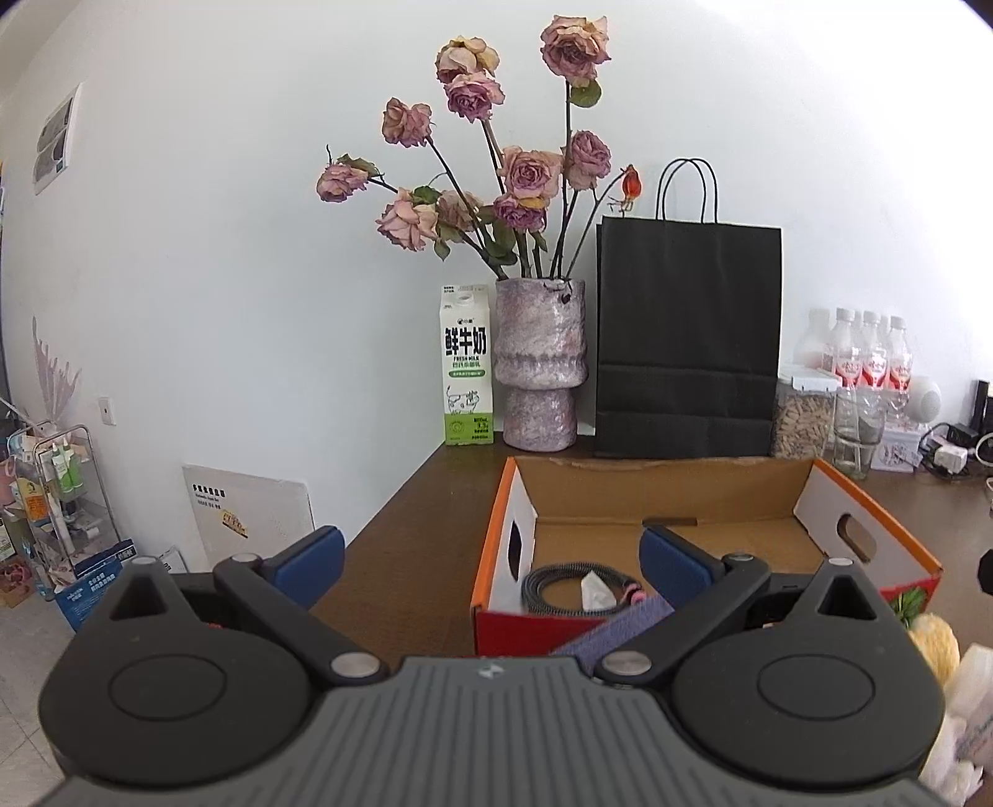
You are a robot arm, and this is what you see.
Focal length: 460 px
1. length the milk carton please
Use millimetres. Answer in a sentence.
Based on the photo, the length of the milk carton is estimated at 235 millimeters.
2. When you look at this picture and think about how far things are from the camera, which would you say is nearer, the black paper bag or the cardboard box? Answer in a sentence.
Measured from the camera, the closer of the black paper bag and the cardboard box is the cardboard box.
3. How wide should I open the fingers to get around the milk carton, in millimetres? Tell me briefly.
The breadth of the milk carton is about 70 millimeters.
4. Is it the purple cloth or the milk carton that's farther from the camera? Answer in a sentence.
Of the purple cloth and the milk carton, the camera is farther from the milk carton.
